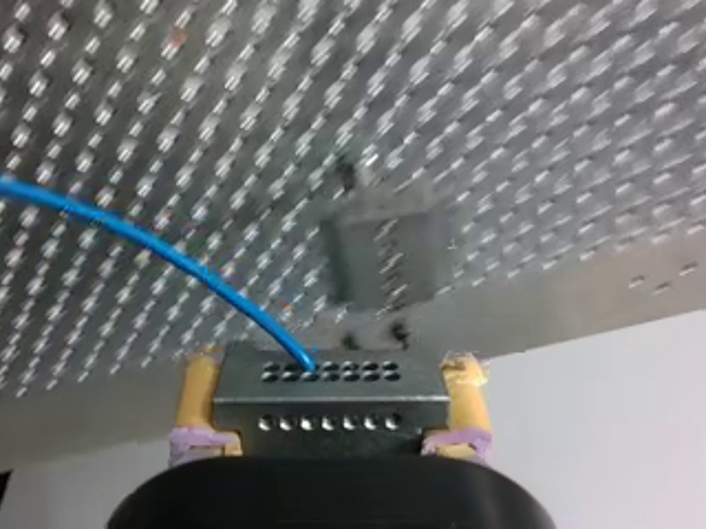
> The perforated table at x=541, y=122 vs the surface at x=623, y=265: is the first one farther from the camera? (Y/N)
N
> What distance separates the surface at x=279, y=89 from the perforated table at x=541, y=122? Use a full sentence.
In the real scene, the surface at x=279, y=89 and the perforated table at x=541, y=122 are separated by 12.5 centimetres, point to point.
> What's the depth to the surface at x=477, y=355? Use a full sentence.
The range from the camera to the surface at x=477, y=355 is 40.9 centimetres.
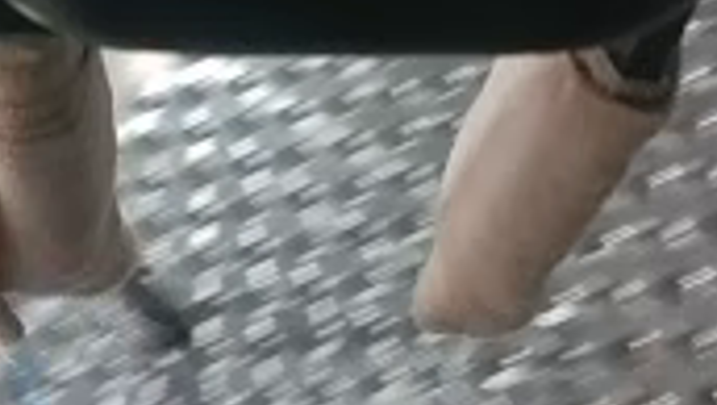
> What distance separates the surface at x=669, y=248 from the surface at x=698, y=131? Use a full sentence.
In the real scene, the surface at x=669, y=248 and the surface at x=698, y=131 are separated by 3.4 centimetres, point to point.
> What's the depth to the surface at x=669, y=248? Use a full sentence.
The range from the camera to the surface at x=669, y=248 is 31.1 centimetres.
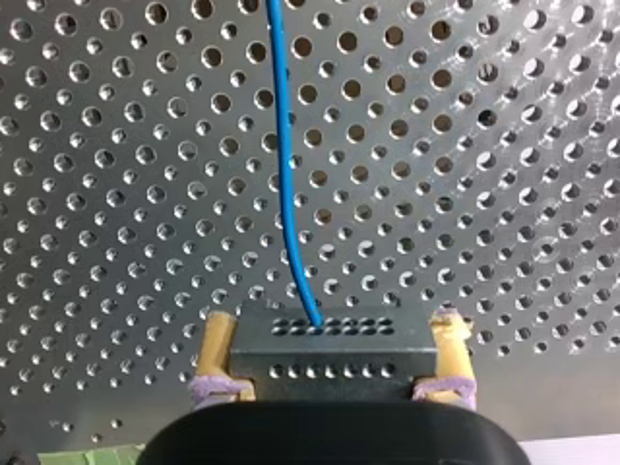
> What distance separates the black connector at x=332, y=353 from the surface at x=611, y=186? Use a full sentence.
In the real scene, the black connector at x=332, y=353 and the surface at x=611, y=186 are separated by 22.3 centimetres, point to point.
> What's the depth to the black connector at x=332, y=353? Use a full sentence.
The range from the camera to the black connector at x=332, y=353 is 11.2 centimetres.
